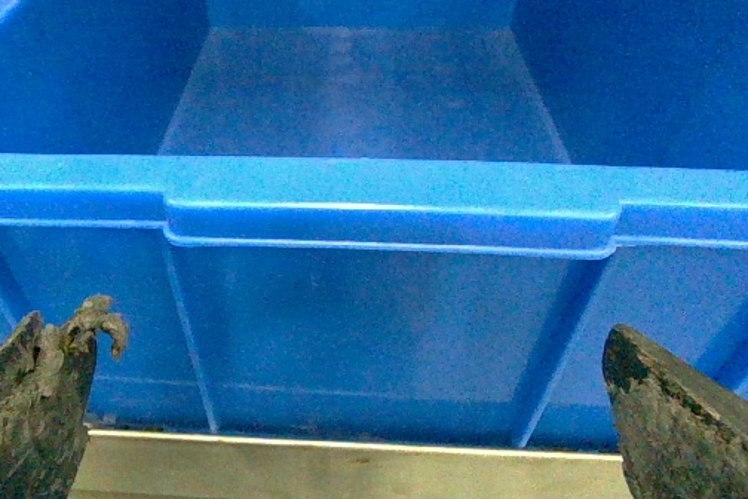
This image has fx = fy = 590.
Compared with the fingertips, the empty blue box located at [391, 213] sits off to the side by 1.5 cm to the right.
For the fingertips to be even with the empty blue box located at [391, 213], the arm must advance 5.2 cm.
